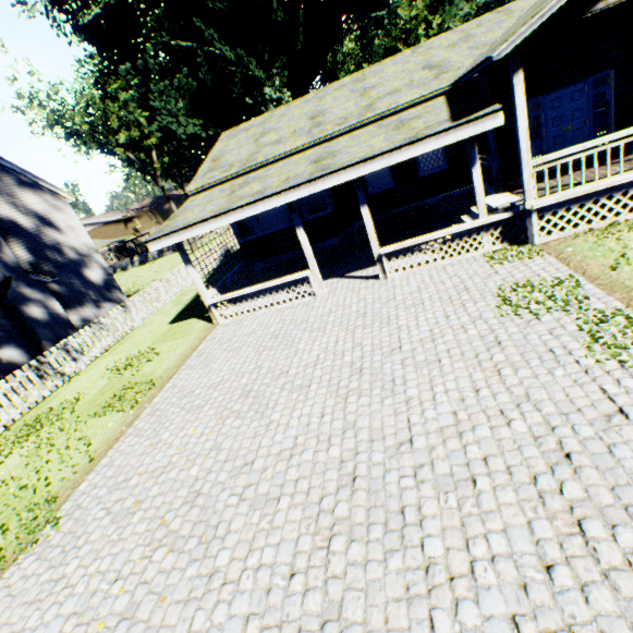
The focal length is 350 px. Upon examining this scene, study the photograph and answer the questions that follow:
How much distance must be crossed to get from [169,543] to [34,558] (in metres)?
2.50

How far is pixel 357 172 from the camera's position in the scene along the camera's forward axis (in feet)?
29.6

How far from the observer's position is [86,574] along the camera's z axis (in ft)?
15.5

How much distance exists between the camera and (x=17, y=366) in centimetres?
1682

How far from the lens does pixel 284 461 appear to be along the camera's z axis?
210 inches

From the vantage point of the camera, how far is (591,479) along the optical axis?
11.8 ft

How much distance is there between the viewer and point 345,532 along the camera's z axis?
4001 millimetres

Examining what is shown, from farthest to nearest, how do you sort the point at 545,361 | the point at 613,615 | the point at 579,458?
1. the point at 545,361
2. the point at 579,458
3. the point at 613,615

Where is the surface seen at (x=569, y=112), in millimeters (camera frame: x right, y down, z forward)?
(7887, -6361, 10967)

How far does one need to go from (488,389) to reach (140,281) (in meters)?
31.5

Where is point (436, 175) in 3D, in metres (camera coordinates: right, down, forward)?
(4.56, -5.35, 13.33)

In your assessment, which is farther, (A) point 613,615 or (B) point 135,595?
(B) point 135,595

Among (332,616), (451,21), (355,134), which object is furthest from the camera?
(451,21)

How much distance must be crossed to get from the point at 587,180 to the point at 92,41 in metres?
42.1

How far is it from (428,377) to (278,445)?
2.77 metres

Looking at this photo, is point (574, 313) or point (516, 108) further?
point (516, 108)

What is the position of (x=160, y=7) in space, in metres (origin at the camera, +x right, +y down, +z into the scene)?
(-14.78, -29.35, 33.35)

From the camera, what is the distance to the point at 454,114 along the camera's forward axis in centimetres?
887

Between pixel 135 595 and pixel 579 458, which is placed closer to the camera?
pixel 579 458

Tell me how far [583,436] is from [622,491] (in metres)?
0.73

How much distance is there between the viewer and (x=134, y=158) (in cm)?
3508

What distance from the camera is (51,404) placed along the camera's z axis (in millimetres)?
10994

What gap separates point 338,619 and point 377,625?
38cm
